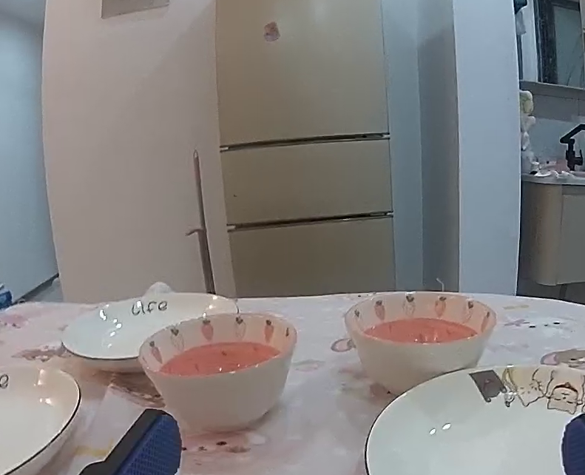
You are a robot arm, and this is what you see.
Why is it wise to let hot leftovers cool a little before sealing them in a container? Trapped steam turns to condensation, which can make the food soggy.
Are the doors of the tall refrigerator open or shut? The refrigerator's doors are shut.
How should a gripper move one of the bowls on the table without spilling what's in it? Grip it firmly but gently, keep it level, and move it slowly.
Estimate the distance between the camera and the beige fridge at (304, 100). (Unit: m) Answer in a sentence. From the look of it, the beige fridge at (304, 100) is 1.34 m from the camera.
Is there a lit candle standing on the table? No, there is no candle on the table.
